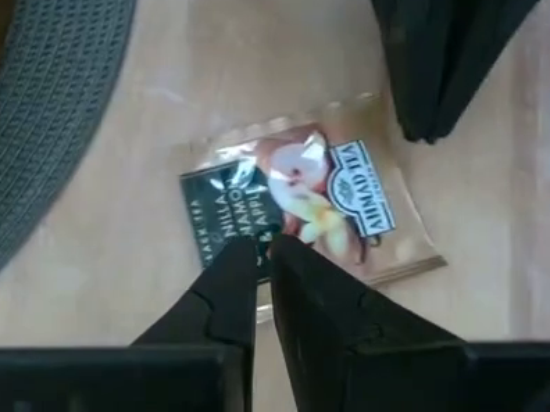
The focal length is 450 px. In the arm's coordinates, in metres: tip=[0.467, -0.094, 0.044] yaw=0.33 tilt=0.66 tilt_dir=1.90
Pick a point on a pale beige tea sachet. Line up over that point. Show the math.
Pale beige tea sachet: at (309, 203)
Where the gripper would land: (247, 265)
Gap right in the image ≈ 0.021 m
Gap up in the image ≈ 0.021 m
Image right, in the arm's axes = (cos(yaw), sin(yaw)) = (cos(0.33), sin(0.33)) = (0.946, 0.324)
Image up, in the arm's axes = (-sin(yaw), cos(yaw)) = (-0.324, 0.946)
Move = gap right · image right + gap up · image up = 0.021 · (0.946, 0.324) + 0.021 · (-0.324, 0.946) = (0.013, 0.027) m
New position = tip + move = (0.467, -0.094) + (0.013, 0.027) = (0.480, -0.067) m
Distance to move = √(0.013² + 0.027²) = 0.030 m
Lined up to begin with (within 0.02 m)? 0.030 ≥ 0.02, so no
